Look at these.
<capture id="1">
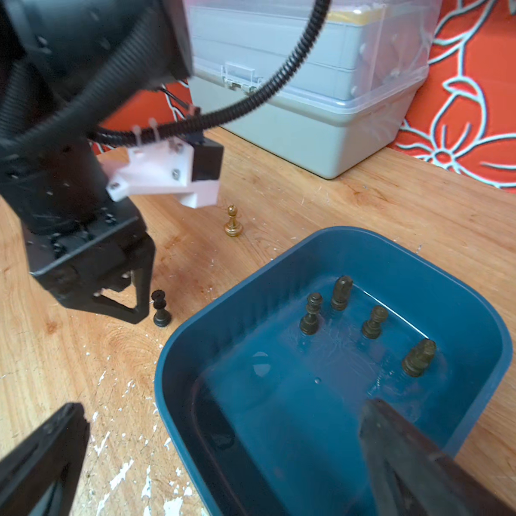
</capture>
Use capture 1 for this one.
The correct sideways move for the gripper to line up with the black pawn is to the left.
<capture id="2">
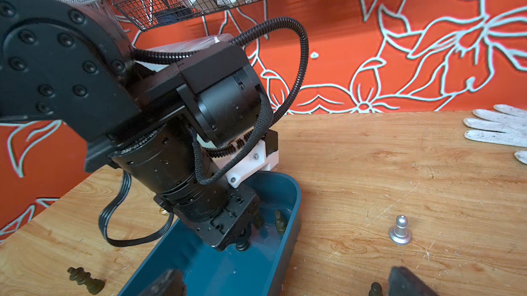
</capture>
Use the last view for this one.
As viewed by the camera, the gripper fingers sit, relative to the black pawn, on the left.
